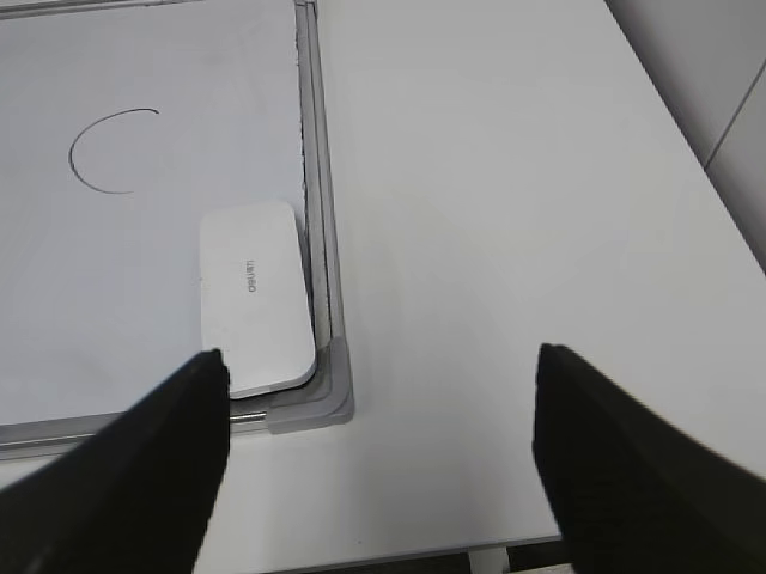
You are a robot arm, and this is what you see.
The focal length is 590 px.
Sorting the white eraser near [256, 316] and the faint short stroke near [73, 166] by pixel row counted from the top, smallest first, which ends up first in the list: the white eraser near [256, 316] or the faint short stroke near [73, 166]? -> the faint short stroke
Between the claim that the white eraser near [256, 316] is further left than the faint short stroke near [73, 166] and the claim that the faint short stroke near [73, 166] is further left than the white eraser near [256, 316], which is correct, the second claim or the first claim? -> the second claim
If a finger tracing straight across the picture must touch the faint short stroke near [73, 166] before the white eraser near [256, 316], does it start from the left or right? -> left
